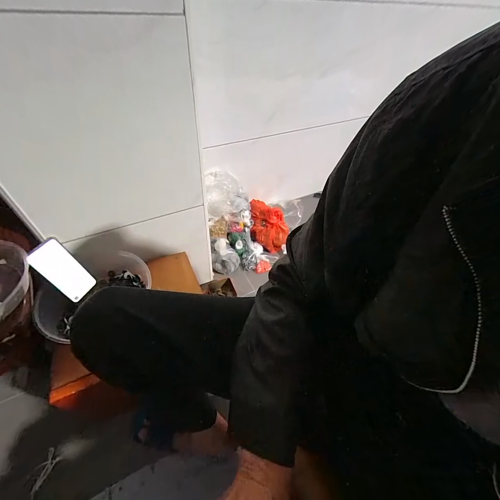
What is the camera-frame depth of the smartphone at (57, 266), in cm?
59.8
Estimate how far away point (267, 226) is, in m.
1.124
